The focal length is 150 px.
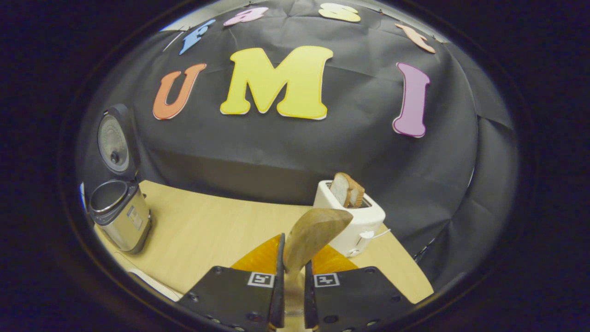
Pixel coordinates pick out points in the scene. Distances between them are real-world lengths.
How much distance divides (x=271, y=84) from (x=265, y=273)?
50.1 cm

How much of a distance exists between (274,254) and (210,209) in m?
0.445

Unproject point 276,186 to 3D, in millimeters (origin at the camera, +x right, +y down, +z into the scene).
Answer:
(-53, 28, 514)

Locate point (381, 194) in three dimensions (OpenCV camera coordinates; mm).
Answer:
(341, 64, 511)

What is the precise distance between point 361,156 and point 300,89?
29.6cm

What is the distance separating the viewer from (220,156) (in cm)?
47.2

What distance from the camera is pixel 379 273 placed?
0.064 meters

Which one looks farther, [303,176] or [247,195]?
[247,195]

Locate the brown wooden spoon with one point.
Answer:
[311, 235]

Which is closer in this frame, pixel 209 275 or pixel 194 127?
pixel 209 275

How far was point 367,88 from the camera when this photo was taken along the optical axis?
33.4cm

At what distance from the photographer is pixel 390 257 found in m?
0.309

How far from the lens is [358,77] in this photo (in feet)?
1.069

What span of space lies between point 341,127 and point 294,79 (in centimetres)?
22.0

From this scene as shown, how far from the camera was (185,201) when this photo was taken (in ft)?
1.531

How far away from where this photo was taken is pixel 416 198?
45.9 cm

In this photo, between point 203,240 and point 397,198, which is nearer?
point 203,240

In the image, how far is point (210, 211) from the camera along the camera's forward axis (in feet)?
1.469
